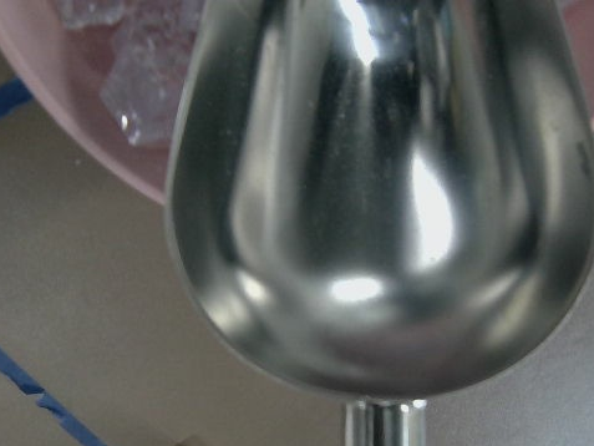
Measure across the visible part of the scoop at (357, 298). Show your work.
Actual size ≈ 8.2 cm
Edge pixels: (194, 298), (575, 298)
Size in pixels = 575 - 194 = 381 px
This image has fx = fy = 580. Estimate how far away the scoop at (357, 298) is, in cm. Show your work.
Distance = focal length * actual size / size in pixels = 580 * 8.2 / 381 = 12.5 cm
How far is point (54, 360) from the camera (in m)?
0.303
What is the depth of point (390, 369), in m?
0.113
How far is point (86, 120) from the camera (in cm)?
16.2
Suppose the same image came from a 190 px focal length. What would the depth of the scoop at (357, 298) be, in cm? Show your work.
Distance = focal length * actual size / size in pixels = 190 * 8.2 / 381 = 4.1 cm
